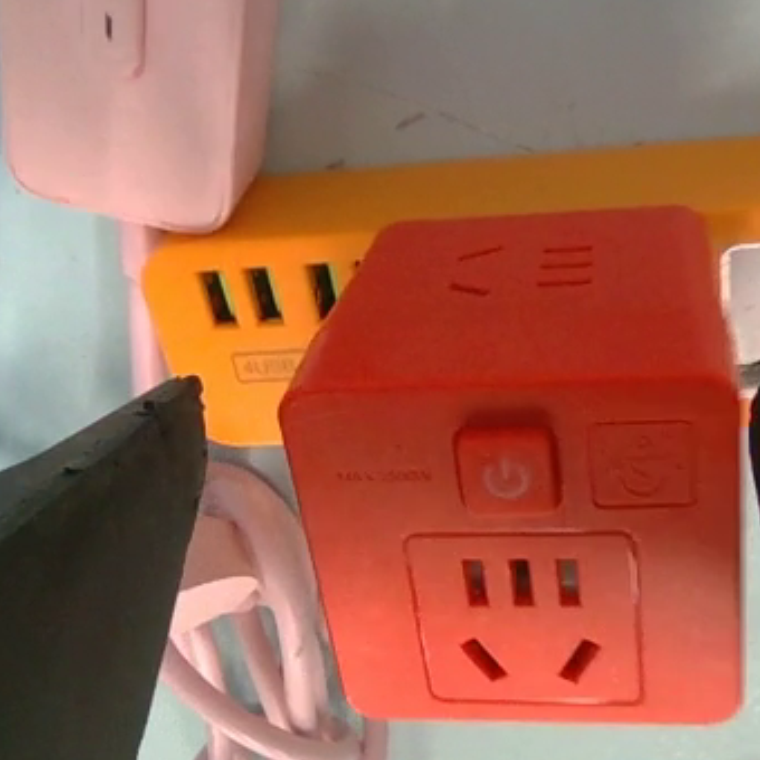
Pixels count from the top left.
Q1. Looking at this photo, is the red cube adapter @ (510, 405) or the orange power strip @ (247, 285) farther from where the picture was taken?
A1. The orange power strip.

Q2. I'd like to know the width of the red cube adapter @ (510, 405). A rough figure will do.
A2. 6 cm.

